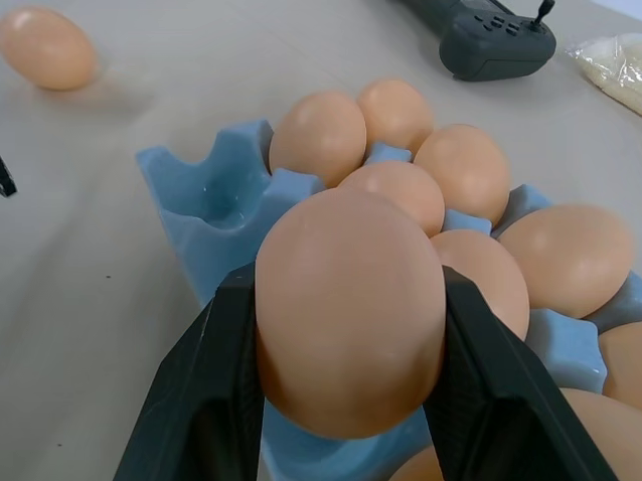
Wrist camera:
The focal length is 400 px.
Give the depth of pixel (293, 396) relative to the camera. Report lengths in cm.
6.7
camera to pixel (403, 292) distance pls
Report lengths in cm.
6.6
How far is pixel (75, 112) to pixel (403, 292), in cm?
21.9
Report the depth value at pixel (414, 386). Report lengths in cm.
6.6
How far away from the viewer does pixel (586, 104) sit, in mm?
294
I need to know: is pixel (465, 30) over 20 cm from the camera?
Yes
